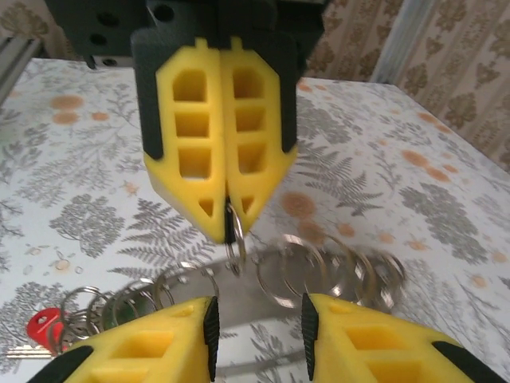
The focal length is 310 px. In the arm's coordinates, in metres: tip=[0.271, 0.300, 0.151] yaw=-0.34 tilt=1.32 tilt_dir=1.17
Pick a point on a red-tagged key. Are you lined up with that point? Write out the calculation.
Red-tagged key: at (37, 326)
Where the gripper would land, going straight down: below the picture
Offset right in the picture ≈ -0.119 m
Offset up in the picture ≈ 0.050 m
Picture right, in the arm's axes = (cos(yaw), sin(yaw)) = (cos(-0.34), sin(-0.34)) = (0.943, -0.333)
Picture up, in the arm's axes = (-sin(yaw), cos(yaw)) = (0.333, 0.943)
Move = offset right * picture right + offset up * picture up = -0.119 * (0.943, -0.333) + 0.050 * (0.333, 0.943) = (-0.096, 0.087) m
Target = tip + move = (0.271, 0.300) + (-0.096, 0.087) = (0.175, 0.387) m
Length of the move = sqrt((-0.096)^2 + 0.087^2) = 0.130 m
Lined up (within 0.02 m)? 0.130 >= 0.02, so no
